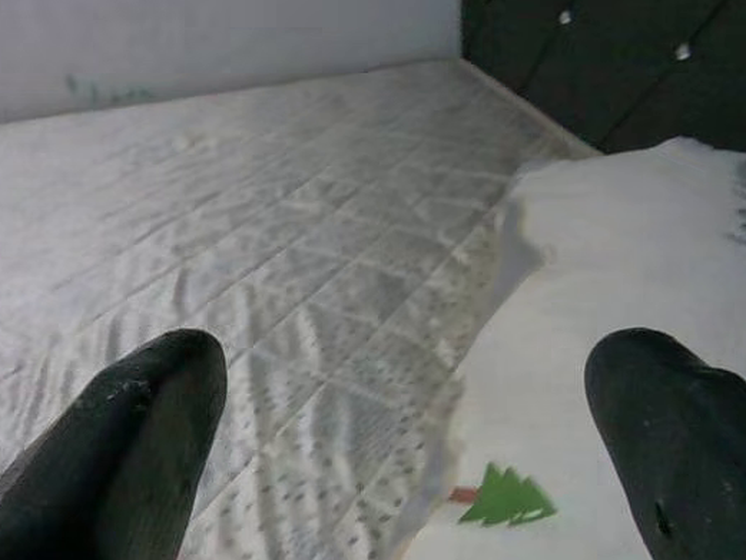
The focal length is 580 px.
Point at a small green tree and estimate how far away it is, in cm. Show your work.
Pixel: (503, 497)
Edges: (450, 494), (547, 494)
Apparent span = 547 − 450 = 97 px
Real span ≈ 5.3 cm
Distance = focal length × real span ÷ apparent span = 580 × 5.3 ÷ 97 = 31.7 cm
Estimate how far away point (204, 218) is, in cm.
80.7
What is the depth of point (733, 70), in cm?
63.4
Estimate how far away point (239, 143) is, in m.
0.995
